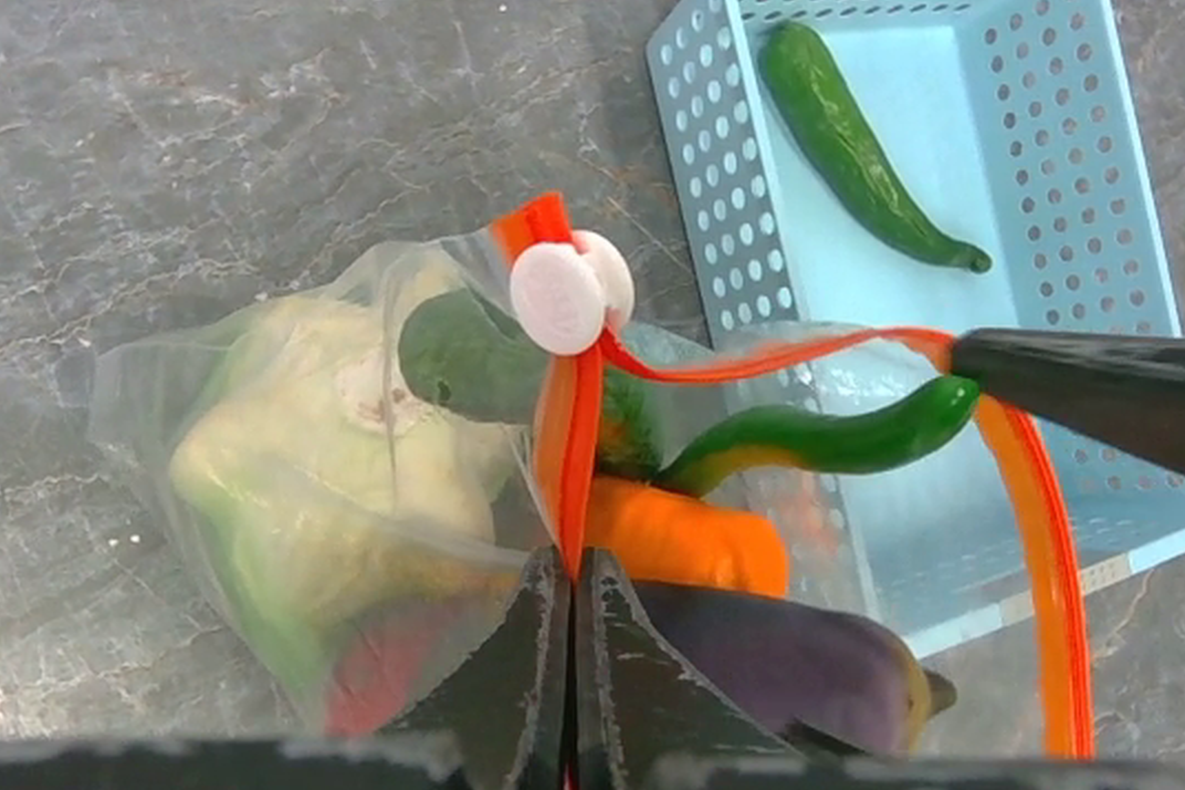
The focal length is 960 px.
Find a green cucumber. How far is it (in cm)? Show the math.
Pixel: (816, 105)
Endpoints: (768, 39), (940, 264)
Size in the image = sqrt((940 - 768)**2 + (264 - 39)**2) = 283 px
True size ~ 13.8 cm
Depth = focal length * true size / size in the image = 960 * 13.8 / 283 = 46.8 cm
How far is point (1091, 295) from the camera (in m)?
0.473
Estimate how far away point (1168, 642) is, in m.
0.546
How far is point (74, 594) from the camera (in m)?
0.333
